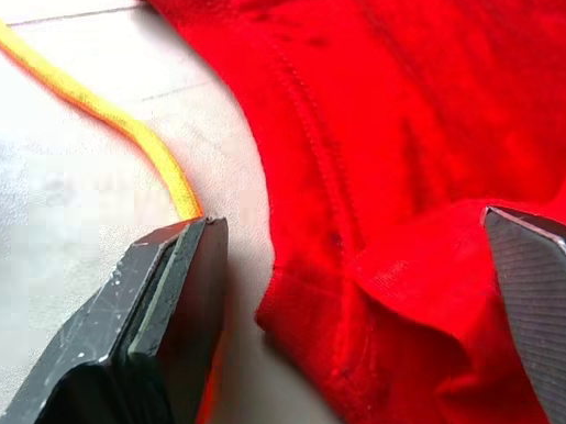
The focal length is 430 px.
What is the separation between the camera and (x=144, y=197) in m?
0.113

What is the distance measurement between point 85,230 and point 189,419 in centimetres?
5.7

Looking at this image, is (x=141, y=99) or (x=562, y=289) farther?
(x=141, y=99)

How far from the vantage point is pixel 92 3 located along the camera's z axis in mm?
146

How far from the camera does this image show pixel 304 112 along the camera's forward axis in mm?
123

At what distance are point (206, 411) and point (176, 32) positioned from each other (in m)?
0.113

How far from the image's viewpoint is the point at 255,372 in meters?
0.101

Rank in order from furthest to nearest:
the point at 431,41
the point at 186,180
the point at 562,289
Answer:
the point at 431,41, the point at 186,180, the point at 562,289

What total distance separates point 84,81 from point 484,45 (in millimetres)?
150

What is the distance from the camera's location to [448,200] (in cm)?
12.2

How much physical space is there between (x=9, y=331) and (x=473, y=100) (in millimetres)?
152

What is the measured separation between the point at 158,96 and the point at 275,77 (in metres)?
0.035

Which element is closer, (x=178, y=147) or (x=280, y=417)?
(x=280, y=417)

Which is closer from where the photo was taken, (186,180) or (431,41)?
(186,180)

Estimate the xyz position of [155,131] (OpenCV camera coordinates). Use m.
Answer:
(-0.036, -0.023, 0.124)

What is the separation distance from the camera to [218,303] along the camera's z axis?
0.286ft

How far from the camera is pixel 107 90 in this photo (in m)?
0.128

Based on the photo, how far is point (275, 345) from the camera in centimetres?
10.3

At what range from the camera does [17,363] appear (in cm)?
8.9

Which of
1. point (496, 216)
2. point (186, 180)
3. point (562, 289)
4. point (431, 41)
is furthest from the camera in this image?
point (431, 41)

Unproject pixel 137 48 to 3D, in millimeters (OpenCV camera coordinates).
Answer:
(-46, -52, 140)

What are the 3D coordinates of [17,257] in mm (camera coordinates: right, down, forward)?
(-60, 10, 101)

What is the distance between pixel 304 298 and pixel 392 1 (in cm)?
13.3
